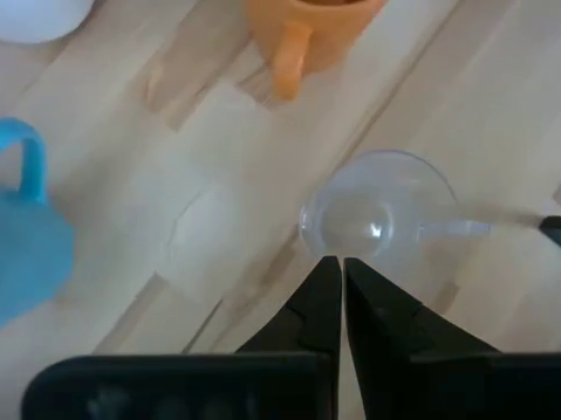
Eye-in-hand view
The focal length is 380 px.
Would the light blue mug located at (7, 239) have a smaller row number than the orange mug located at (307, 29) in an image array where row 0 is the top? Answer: no
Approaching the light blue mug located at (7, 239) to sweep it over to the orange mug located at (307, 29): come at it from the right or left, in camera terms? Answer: left
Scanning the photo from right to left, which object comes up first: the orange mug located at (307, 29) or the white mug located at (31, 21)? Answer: the orange mug
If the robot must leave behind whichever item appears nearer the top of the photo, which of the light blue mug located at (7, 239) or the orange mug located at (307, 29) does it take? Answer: the light blue mug
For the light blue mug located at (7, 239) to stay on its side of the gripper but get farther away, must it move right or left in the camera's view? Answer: left
